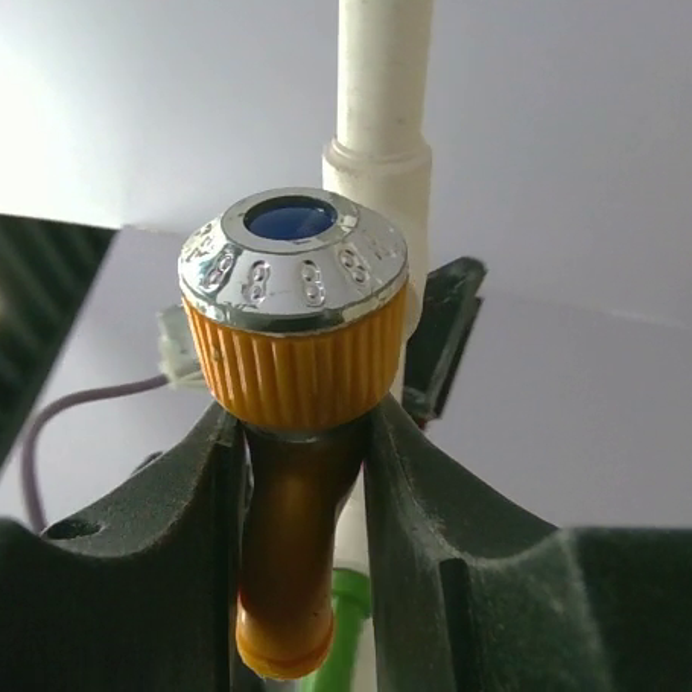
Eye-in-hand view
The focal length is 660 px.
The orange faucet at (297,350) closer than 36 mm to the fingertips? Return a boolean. false
